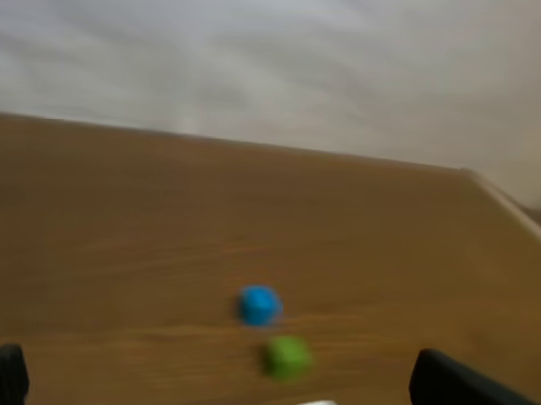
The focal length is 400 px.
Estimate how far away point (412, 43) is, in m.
0.696
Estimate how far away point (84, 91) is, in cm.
58.7
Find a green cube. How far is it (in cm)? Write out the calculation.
Location: (290, 361)
Edge pixels: (266, 357), (310, 357)
Span in pixels = 310 - 266 = 44 px
True span ≈ 3.7 cm
Depth = focal length × true span / span in pixels = 400 × 3.7 / 44 = 33.6 cm
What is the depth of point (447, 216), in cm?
74.9
